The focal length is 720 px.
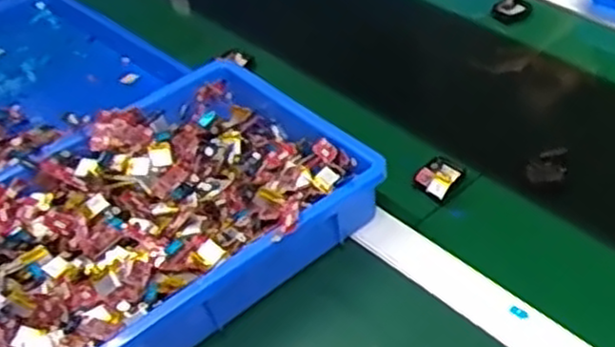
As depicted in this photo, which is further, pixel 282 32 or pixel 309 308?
pixel 282 32

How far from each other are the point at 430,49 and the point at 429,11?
87mm

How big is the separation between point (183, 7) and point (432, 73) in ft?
1.72

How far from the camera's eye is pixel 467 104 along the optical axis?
5.122 ft

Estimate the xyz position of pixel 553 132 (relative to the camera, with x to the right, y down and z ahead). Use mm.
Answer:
(465, -81, 1333)

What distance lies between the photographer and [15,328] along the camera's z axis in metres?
0.57

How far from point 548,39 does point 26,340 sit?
2.713ft

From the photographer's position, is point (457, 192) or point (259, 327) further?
point (457, 192)

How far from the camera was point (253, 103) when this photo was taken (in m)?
0.75

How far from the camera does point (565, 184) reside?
1.28 metres

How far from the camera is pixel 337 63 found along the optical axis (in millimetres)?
1646

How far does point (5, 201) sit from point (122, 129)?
110 millimetres

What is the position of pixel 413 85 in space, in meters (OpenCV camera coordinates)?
(0.243, -0.200, 1.660)

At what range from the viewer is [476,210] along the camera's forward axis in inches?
24.57

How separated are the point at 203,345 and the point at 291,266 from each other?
3.54 inches

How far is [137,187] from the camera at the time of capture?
0.66m

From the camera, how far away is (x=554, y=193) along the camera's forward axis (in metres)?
1.30

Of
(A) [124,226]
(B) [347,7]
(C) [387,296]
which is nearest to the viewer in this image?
(C) [387,296]

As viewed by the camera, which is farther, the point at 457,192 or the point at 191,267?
the point at 457,192

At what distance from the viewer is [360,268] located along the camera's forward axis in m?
0.59

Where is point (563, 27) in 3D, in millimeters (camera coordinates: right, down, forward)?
(377, -219, 1049)

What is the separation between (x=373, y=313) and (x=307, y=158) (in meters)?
0.16

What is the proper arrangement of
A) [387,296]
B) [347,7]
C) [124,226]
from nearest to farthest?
[387,296]
[124,226]
[347,7]
